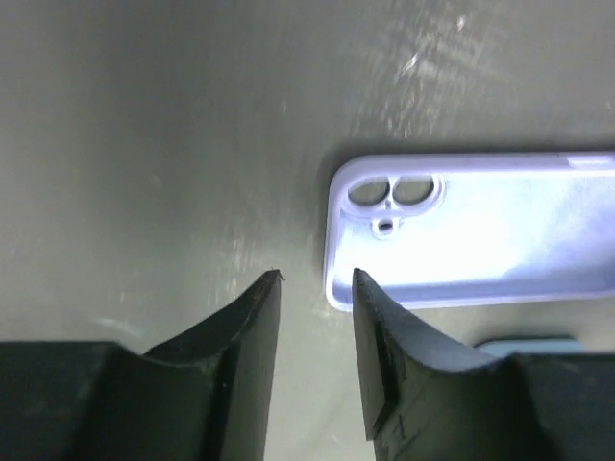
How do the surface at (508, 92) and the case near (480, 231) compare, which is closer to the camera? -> Should be the surface at (508, 92).
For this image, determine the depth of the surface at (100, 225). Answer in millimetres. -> Roughly 145 mm from the viewpoint.
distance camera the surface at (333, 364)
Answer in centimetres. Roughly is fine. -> It's 23 cm away.
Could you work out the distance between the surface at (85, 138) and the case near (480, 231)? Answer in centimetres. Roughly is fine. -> About 16 cm.
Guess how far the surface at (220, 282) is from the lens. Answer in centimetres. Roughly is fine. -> Estimated at 17 cm.
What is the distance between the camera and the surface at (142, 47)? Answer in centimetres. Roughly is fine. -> It's roughly 11 cm from the lens.
